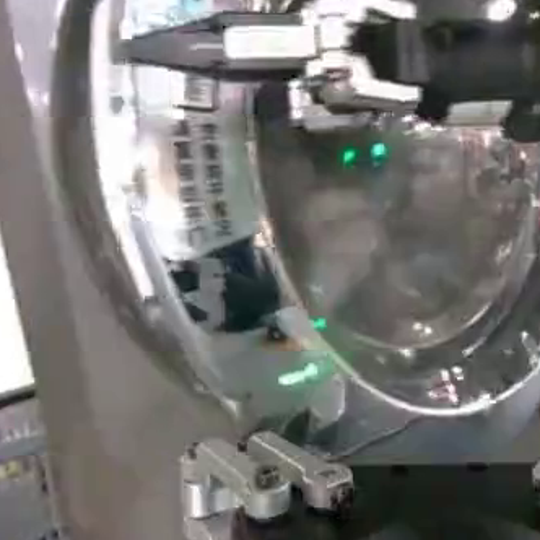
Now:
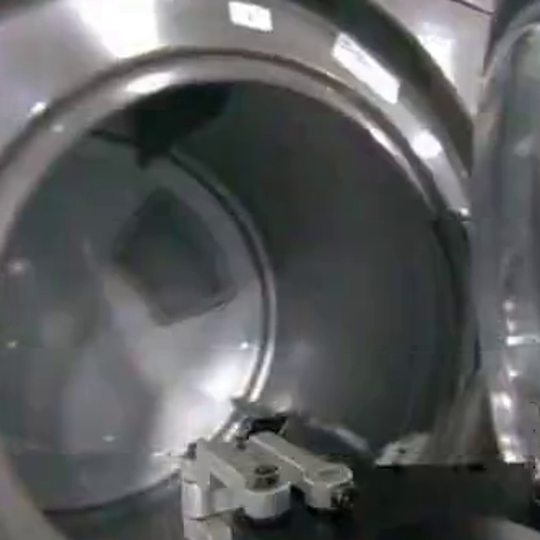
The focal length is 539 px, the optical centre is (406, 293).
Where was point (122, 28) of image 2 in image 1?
out of view
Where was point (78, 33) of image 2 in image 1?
out of view
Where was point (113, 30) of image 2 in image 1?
out of view
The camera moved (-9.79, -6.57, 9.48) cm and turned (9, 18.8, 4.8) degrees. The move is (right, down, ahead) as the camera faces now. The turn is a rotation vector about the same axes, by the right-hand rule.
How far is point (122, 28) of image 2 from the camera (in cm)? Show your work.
Same point in image 1: out of view, so can't triangulate
Depth by eye ~ 34.1 cm
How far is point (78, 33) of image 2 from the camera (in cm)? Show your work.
Same point in image 1: out of view, so can't triangulate
Depth by eye ~ 32.4 cm
